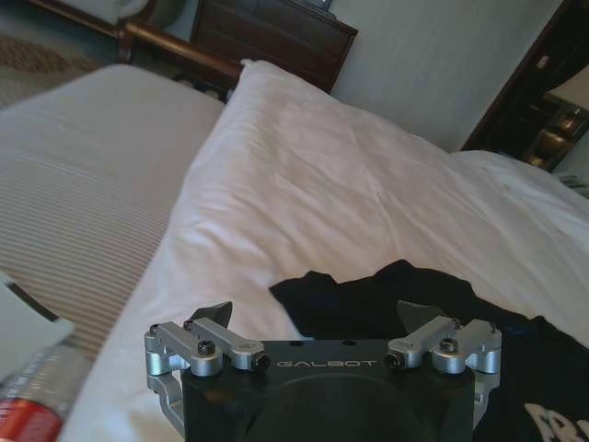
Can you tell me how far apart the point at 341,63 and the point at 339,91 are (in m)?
0.579

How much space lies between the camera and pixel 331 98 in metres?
1.348

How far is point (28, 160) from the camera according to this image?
0.669 meters

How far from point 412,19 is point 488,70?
864 millimetres

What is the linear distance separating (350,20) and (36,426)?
341.1 cm

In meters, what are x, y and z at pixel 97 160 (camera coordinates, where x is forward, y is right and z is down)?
(0.760, -0.420, -0.137)

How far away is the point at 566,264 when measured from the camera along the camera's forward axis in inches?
35.47

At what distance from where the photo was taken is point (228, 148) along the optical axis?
71.9 centimetres

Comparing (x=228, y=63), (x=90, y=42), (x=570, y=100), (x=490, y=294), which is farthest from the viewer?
(x=90, y=42)

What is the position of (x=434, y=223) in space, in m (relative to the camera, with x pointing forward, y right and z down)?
(0.763, 0.290, -0.005)

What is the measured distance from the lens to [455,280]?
54.7cm

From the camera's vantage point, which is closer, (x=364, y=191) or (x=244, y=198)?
(x=244, y=198)

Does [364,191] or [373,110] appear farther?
[373,110]

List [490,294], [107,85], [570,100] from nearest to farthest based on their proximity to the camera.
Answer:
[490,294] → [107,85] → [570,100]

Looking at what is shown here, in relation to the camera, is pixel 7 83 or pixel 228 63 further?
pixel 7 83

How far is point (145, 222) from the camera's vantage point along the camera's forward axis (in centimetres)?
67.1

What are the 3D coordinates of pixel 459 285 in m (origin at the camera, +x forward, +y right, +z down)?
(0.544, 0.244, 0.090)

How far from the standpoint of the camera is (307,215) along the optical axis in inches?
22.35

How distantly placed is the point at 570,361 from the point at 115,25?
2.920 m

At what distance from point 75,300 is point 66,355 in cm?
13.0

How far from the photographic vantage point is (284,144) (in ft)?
2.683

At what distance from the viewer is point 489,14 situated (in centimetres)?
305.5

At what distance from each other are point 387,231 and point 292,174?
20.2 centimetres
